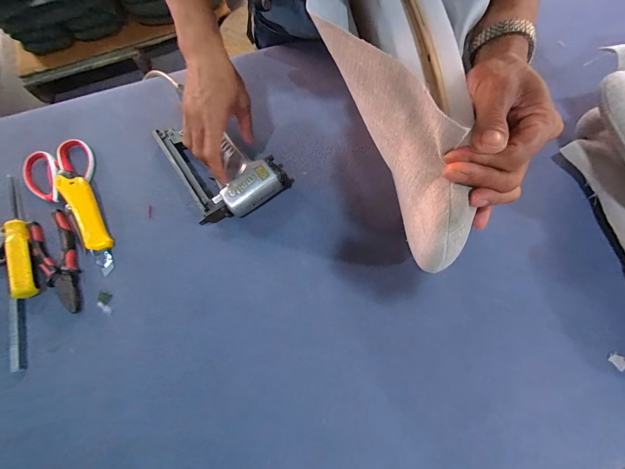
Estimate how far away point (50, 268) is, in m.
0.381
